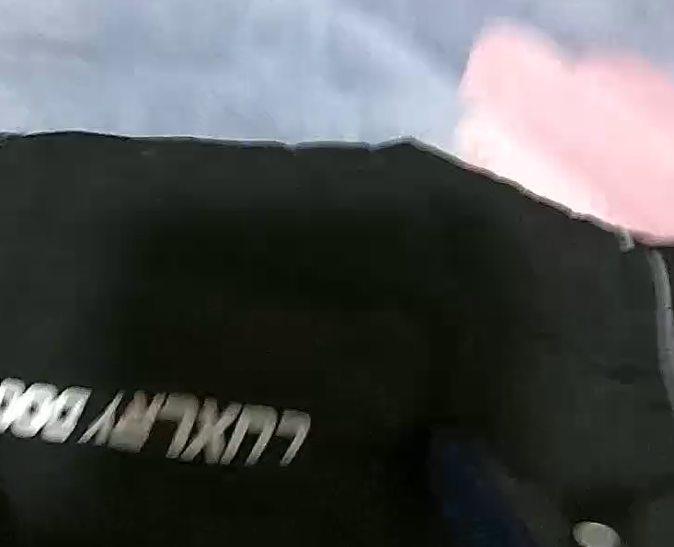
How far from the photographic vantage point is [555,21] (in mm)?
252

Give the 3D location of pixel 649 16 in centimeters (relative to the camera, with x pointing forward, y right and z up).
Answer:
(26.6, 19.0, 14.1)

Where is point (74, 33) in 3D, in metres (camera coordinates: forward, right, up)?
(0.213, -0.111, 0.107)

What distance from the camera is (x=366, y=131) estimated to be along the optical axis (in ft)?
0.689

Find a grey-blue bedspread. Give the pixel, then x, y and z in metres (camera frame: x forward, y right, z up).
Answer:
(209,17), at (0.224, -0.051, 0.112)

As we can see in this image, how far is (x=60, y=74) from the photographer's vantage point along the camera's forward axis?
20.4cm

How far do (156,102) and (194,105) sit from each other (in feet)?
0.049

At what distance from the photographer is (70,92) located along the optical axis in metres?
0.201

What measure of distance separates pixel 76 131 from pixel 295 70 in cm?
9.0

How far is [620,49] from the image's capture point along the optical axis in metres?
0.251

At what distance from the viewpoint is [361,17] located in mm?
234

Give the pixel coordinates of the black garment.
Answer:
(209, 247)

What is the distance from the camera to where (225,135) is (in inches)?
7.97

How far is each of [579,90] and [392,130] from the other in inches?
3.93

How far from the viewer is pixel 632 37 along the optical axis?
0.256m
